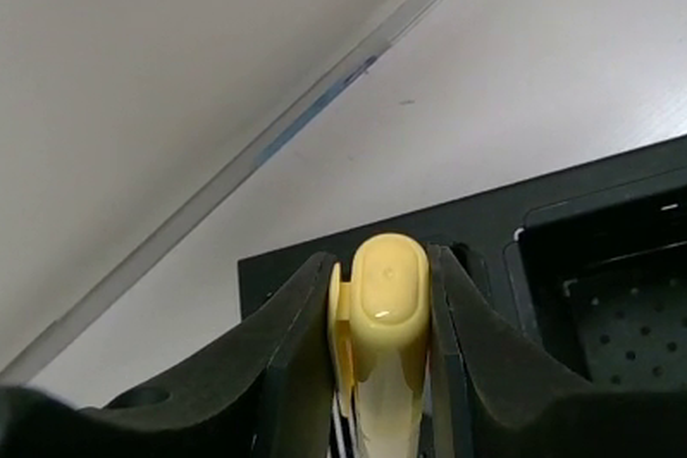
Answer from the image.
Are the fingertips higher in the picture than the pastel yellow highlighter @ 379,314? Yes
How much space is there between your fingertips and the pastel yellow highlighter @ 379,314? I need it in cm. 3.3 cm
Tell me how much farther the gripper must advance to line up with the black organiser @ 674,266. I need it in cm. 7.9 cm
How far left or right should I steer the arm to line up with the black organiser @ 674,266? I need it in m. Right: 0.122 m
